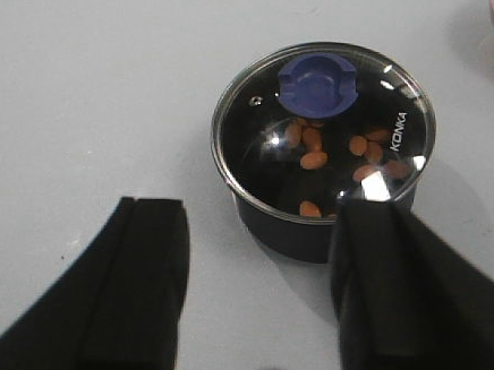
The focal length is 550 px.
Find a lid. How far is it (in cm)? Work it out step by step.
Location: (321, 99)
Edges: (215, 160), (427, 99)
Size in pixels = √((427 − 215)² + (160 − 99)²) = 221 px
Physical size ≈ 17.1 cm
Depth = focal length × physical size ÷ size in pixels = 550 × 17.1 ÷ 221 = 42.6 cm
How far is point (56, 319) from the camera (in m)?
0.077
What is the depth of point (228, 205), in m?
0.502
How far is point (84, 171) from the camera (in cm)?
54.4
